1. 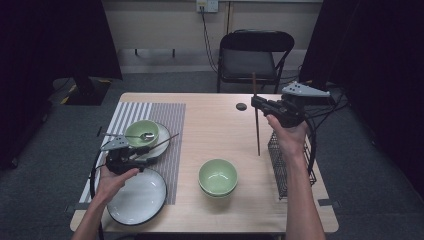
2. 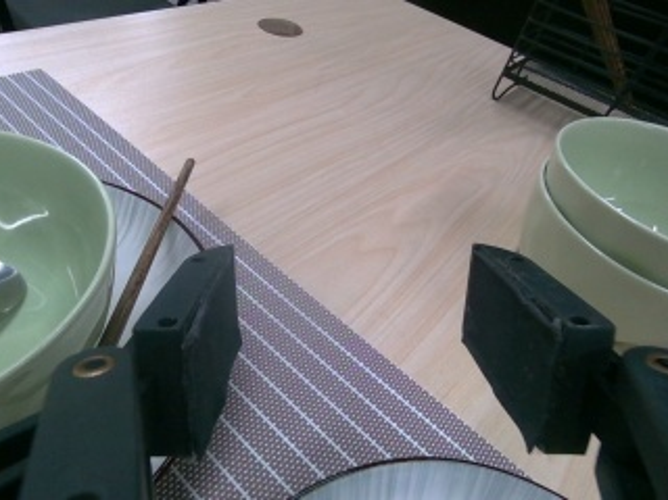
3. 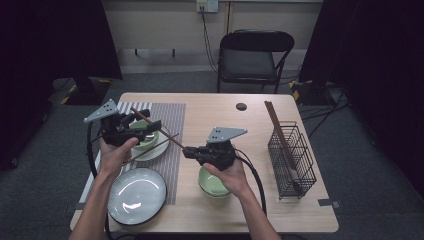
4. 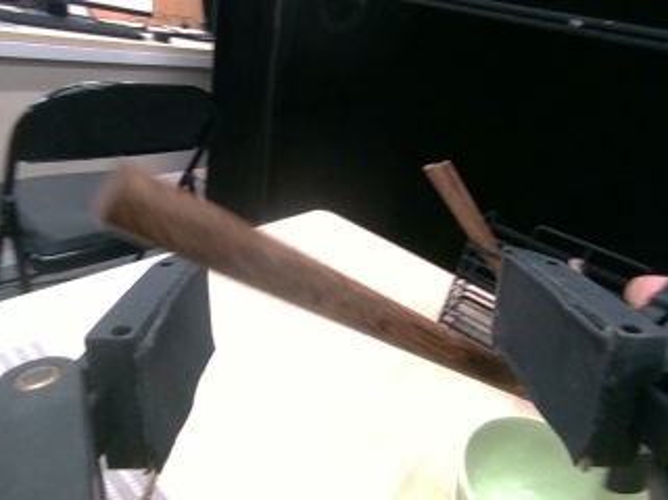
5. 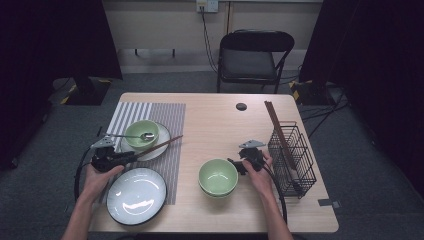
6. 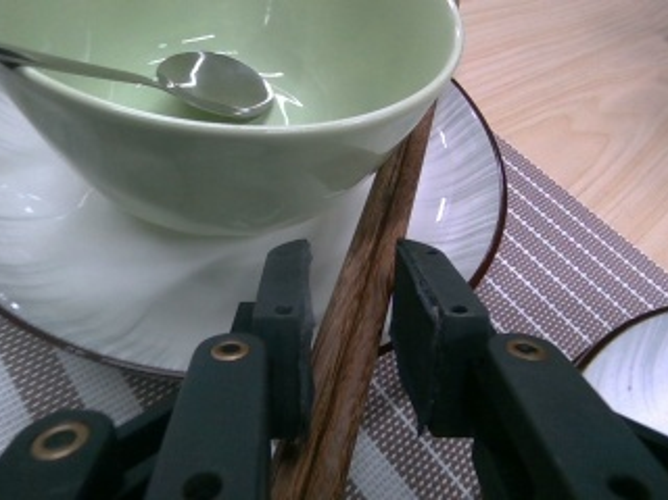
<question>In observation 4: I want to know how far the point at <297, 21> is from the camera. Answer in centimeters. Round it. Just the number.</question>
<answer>146</answer>
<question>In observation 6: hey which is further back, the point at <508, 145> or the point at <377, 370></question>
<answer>point at <508, 145></answer>
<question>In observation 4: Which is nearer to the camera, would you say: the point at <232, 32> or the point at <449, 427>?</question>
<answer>point at <449, 427></answer>
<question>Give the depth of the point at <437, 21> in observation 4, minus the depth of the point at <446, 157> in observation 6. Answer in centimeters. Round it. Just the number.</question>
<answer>103</answer>
